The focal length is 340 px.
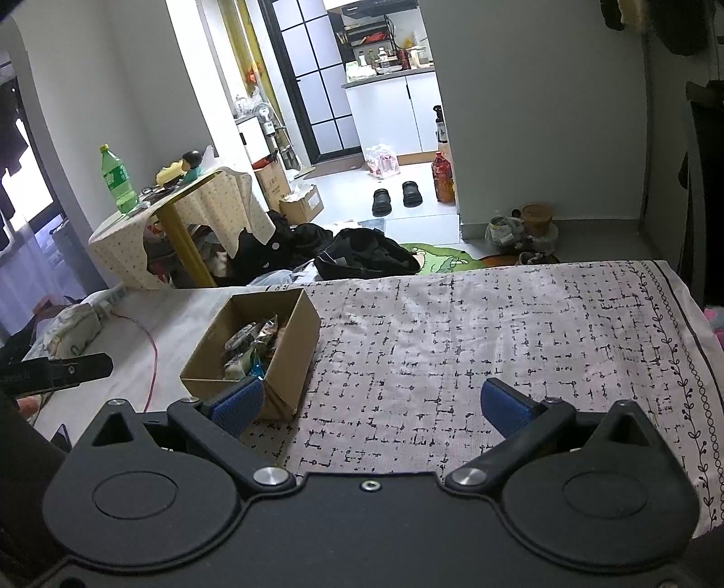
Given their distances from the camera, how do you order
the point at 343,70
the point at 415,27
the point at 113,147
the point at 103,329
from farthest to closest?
1. the point at 343,70
2. the point at 415,27
3. the point at 113,147
4. the point at 103,329

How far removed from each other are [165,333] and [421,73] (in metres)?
2.361

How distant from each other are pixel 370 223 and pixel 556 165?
3.460 ft

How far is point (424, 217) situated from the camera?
180.3cm

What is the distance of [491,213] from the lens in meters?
1.445

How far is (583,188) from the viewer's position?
4.045 ft

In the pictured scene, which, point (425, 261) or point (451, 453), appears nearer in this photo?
point (451, 453)

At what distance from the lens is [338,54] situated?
2472mm

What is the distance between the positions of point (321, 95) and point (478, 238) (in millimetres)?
2293

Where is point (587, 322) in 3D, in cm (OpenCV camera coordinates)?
(31.6, 3.5, 42.3)

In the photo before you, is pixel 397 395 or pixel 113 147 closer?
pixel 397 395

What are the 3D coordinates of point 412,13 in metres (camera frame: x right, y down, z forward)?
(0.342, -2.376, 2.071)

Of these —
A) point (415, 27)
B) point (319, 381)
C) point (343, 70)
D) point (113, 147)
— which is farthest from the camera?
point (343, 70)

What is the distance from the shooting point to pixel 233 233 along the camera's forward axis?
133.9cm

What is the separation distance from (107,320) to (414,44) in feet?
9.413

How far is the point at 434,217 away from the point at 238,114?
2086 mm

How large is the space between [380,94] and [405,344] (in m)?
2.357

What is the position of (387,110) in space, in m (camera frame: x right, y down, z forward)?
(0.119, -1.441, 2.316)

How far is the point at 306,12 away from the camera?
2222mm

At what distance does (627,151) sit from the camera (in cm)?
105.0

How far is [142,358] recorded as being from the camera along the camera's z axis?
26.33 inches

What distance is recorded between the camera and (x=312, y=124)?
3000 millimetres

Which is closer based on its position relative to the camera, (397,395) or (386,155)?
(397,395)
